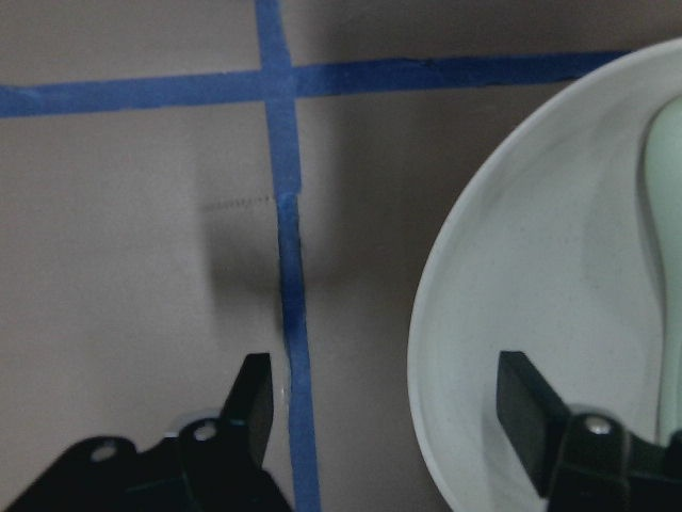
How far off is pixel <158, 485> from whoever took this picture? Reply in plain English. Measured from the camera, pixel <158, 485> is 9.8 centimeters away.
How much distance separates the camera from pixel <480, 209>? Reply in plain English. Pixel <480, 209> lies at roughly 16.4 centimeters from the camera.
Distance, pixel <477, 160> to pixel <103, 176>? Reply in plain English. distance from pixel <477, 160> to pixel <103, 176> is roughly 12.2 centimeters
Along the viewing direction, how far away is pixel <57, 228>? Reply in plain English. From the look of it, pixel <57, 228> is 16.0 centimeters from the camera.
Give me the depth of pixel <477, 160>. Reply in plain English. Pixel <477, 160> has a depth from the camera of 16.9 centimeters.
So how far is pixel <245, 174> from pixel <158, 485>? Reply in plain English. A straight line from pixel <245, 174> to pixel <158, 485> would be 9.6 centimeters long.
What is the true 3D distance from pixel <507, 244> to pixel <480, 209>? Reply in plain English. The distance separating pixel <507, 244> and pixel <480, 209> is roughly 1.8 centimeters.
